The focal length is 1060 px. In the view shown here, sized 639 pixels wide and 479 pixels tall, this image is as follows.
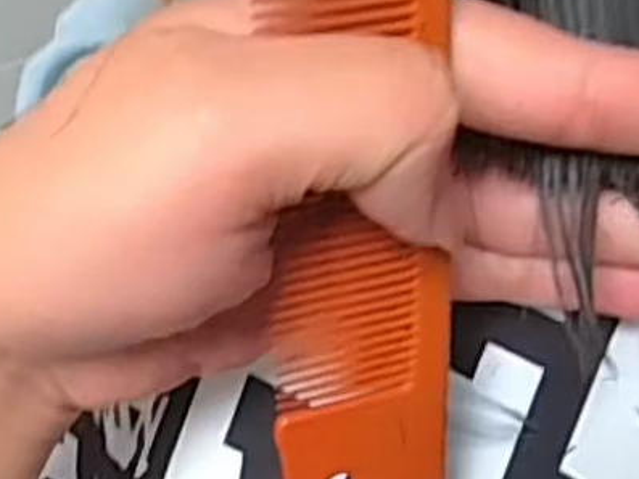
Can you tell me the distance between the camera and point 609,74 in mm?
168

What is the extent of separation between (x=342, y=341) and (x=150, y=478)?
0.10m

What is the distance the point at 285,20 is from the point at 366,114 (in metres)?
0.02

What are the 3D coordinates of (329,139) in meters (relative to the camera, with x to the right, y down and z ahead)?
(0.001, -0.014, 0.145)

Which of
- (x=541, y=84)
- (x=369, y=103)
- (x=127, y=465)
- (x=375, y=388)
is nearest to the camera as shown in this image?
(x=369, y=103)

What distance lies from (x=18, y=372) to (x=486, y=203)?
0.09 metres

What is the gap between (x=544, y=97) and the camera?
17.0 cm

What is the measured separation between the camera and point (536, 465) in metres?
0.22

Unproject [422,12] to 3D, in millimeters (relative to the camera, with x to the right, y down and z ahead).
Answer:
(16, -36, 165)

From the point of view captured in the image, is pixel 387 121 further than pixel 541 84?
No

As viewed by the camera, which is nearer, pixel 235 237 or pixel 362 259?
pixel 235 237

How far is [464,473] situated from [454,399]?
0.02m

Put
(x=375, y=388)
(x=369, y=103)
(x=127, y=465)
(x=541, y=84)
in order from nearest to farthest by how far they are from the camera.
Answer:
(x=369, y=103) < (x=541, y=84) < (x=375, y=388) < (x=127, y=465)

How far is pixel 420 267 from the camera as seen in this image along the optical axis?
186 mm

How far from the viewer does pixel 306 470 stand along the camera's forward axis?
0.20 metres

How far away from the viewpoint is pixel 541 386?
223 mm

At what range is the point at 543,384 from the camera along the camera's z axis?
0.22 meters

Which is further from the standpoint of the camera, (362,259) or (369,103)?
(362,259)

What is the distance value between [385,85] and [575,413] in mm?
102

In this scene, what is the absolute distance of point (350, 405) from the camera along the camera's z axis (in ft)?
0.64

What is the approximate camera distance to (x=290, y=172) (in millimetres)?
147

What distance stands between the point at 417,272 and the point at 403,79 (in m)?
0.05

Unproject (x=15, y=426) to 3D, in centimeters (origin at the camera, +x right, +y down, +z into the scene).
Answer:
(-5.5, 3.4, 19.8)
